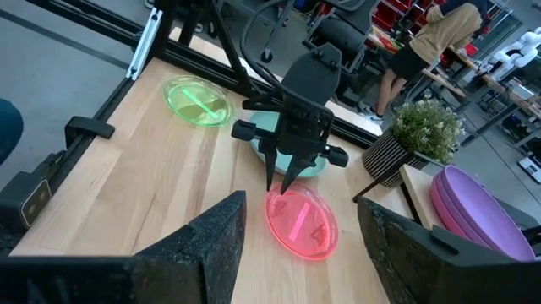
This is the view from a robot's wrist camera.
If you want to line up with the pink plate near <301, 220>, is it a left or a right move?
Right

Self-check: in my camera frame, up or down to aim at the pink plate near <301, 220>?
Down

Approach-axis distance from fingertips to the pink plate near <301, 220>, please.
Approx. 33.6 centimeters

